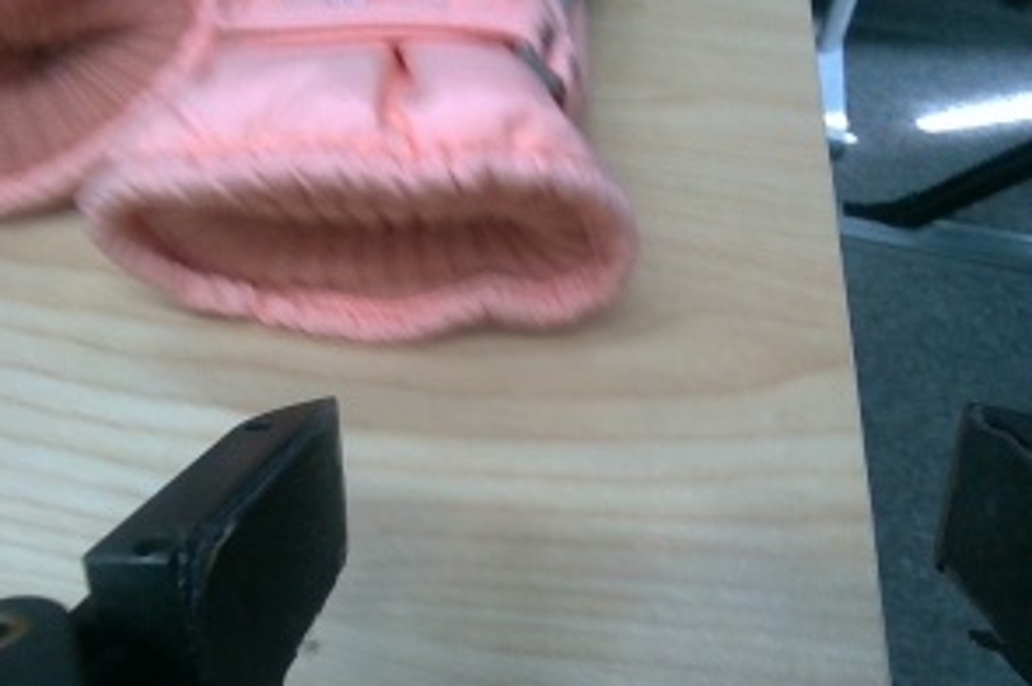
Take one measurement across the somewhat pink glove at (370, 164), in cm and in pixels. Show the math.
Actual size: about 8.7 cm
Edge pixels: (106, 164), (599, 164)
Apparent size = 599 - 106 = 493 px
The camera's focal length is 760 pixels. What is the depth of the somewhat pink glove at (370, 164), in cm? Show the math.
Distance from the camera = focal length * actual size / apparent size = 760 * 8.7 / 493 = 13.4 cm
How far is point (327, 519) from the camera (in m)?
0.090
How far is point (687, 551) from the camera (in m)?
0.134
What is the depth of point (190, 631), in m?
0.062
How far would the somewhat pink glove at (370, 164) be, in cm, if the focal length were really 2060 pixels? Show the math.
Distance from the camera = focal length * actual size / apparent size = 2060 * 8.7 / 493 = 36.4 cm
